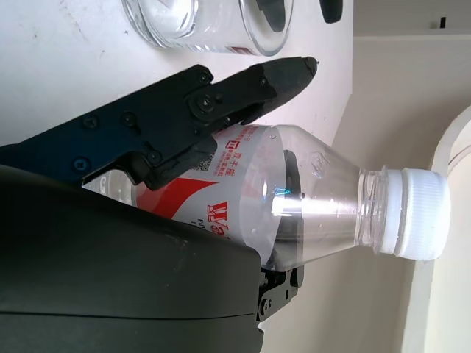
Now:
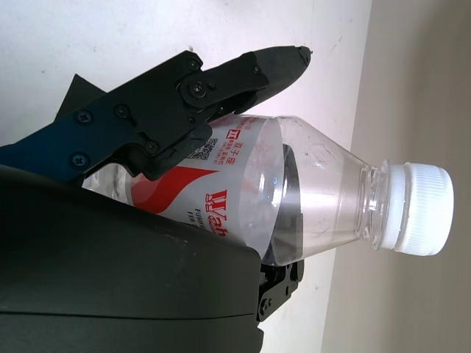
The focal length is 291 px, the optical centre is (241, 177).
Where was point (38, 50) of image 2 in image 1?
out of view
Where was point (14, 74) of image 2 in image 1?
out of view
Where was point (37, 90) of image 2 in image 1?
out of view
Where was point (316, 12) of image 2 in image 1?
[298, 111]
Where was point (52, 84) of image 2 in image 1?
out of view
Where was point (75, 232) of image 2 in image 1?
on the gripper
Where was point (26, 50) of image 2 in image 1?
out of view
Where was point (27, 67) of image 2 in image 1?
out of view
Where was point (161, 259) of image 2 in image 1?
on the gripper
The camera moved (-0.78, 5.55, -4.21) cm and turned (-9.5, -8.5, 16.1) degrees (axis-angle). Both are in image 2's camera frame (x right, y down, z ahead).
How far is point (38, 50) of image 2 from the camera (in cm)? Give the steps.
Same point in image 1: out of view, so can't triangulate
Estimated depth ≈ 14.1 cm
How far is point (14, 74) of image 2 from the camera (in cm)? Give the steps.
Same point in image 1: out of view, so can't triangulate
Estimated depth ≈ 13.4 cm
